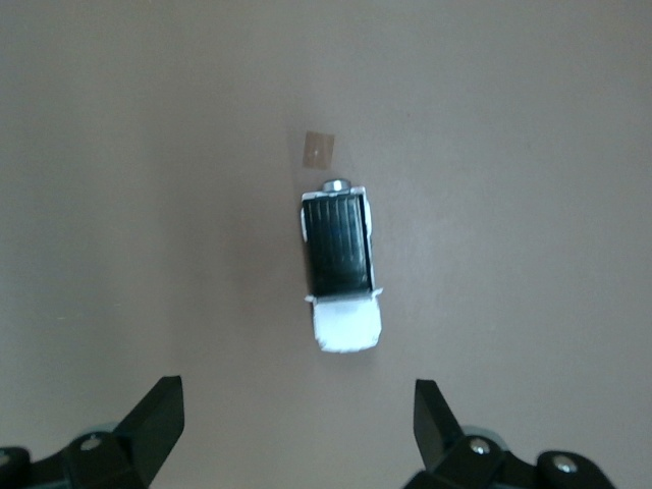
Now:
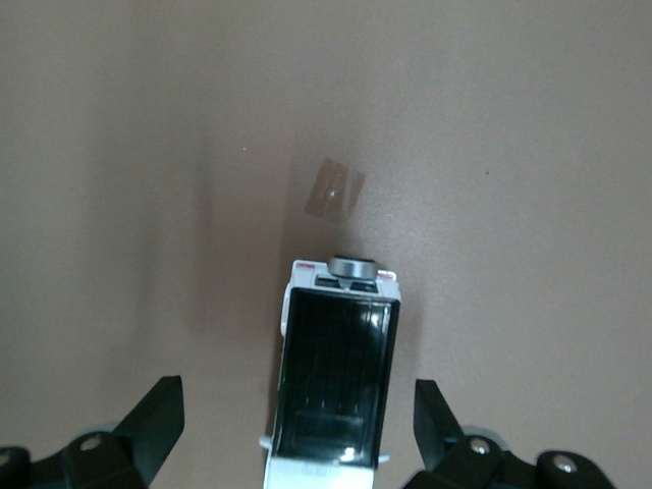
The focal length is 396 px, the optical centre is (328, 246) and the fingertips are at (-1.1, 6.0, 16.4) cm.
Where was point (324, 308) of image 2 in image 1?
[322, 207]
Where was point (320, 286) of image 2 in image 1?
[318, 196]
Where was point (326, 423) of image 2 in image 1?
[338, 269]
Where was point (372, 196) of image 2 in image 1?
[341, 148]
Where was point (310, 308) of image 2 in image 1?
[314, 209]
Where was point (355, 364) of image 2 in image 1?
[347, 237]
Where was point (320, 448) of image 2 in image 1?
[339, 283]
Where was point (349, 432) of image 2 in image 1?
[353, 270]
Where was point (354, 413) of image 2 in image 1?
[351, 259]
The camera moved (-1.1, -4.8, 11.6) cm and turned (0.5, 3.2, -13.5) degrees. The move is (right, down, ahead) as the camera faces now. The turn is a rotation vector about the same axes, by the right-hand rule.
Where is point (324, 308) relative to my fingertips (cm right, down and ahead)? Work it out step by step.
Match in image 1: (322, 207)
Lens distortion: small
With the camera's turn undone = (322, 207) rotated by (-0.5, -3.2, 13.5) degrees = (309, 207)
Disparity in y = 207 − 308 = -101 px
Pixels from centre = 207 − 246 = -39 px
Depth = (focal length × move down − pixels from centre × move ahead) / disparity = (396 × (-4.8) − (-39) × 11.6) / (-101) = (-1900.8 − (-452.4)) / (-101) = -1448.4 / (-101) = 14.3 cm
Right of the camera = (x − centre x) × depth / focal length = (324 − 328) × 14.3 / 396 = -0.1 cm
Down from the camera = (y − centre y) × depth / focal length = (308 − 246) × 14.3 / 396 = 2.2 cm
Offset = (right, down, depth) − fingertips = (-0.1, 2.2, 14.3) − (-1.1, 6.0, 16.4) = (1.0, -3.8, -2.1) cm
Between the fingers? no
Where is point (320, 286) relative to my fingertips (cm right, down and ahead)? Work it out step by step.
Match in image 1: (318, 196)
Lens distortion: small
With the camera's turn undone = (318, 196) rotated by (-0.5, -3.2, 13.5) degrees = (308, 196)
Disparity in y = 196 − 286 = -90 px
Pixels from centre = 196 − 246 = -50 px
Depth = (focal length × move down − pixels from centre × move ahead) / disparity = (396 × (-4.8) − (-50) × 11.6) / (-90) = (-1900.8 − (-580)) / (-90) = -1320.8 / (-90) = 14.7 cm
Right of the camera = (x − centre x) × depth / focal length = (320 − 328) × 14.7 / 396 = -0.3 cm
Down from the camera = (y − centre y) × depth / focal length = (286 − 246) × 14.7 / 396 = 1.5 cm
Offset = (right, down, depth) − fingertips = (-0.3, 1.5, 14.7) − (-1.1, 6.0, 16.4) = (0.8, -4.5, -1.7) cm
Between the fingers? no
